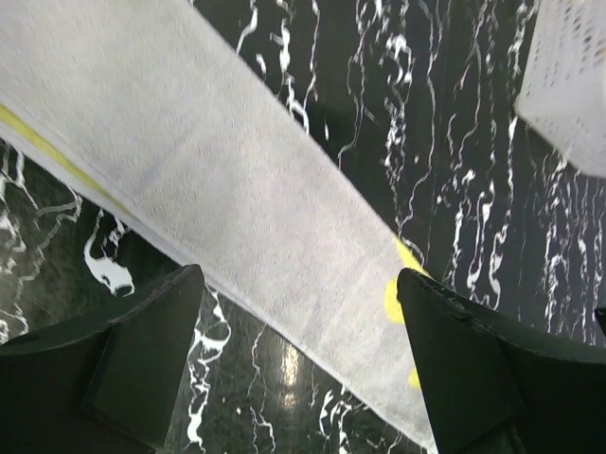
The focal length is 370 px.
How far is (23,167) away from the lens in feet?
0.62

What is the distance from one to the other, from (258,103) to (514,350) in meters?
0.23

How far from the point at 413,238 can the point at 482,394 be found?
269 mm

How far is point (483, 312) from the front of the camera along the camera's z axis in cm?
9.7

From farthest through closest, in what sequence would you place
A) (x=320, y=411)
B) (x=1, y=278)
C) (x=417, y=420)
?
1. (x=417, y=420)
2. (x=320, y=411)
3. (x=1, y=278)

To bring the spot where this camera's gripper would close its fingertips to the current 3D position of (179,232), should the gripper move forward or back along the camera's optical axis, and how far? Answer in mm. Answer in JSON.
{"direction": "forward", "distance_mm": 82}

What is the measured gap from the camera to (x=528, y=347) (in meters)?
0.07

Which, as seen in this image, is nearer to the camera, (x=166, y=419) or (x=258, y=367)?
(x=166, y=419)

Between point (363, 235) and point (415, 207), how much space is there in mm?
68

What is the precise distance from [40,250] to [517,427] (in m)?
0.22

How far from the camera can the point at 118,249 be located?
0.699 ft

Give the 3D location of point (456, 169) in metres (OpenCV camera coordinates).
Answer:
(0.155, -0.062, 0.373)

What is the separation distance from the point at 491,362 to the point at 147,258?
0.20 m

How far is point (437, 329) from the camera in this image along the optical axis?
0.11 metres

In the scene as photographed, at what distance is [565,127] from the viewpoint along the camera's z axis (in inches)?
16.67

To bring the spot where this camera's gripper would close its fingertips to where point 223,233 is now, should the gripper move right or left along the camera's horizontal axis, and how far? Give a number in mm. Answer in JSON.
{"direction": "left", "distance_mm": 52}

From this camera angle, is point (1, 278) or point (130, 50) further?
point (130, 50)

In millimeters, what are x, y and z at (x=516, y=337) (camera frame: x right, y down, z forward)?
(46, 23, 79)

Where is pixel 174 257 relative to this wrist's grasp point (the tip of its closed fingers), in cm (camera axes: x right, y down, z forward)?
(-7.9, -0.2, 8.0)

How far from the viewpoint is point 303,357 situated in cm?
28.3

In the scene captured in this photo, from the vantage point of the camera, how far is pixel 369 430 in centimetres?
32.3

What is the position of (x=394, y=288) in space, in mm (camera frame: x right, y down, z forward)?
(81, 52, 331)

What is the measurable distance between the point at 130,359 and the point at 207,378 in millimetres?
171

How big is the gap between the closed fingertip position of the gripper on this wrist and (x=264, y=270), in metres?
0.12

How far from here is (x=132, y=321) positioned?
0.09 metres

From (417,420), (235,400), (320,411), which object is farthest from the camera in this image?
(417,420)

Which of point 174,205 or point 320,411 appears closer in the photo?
point 174,205
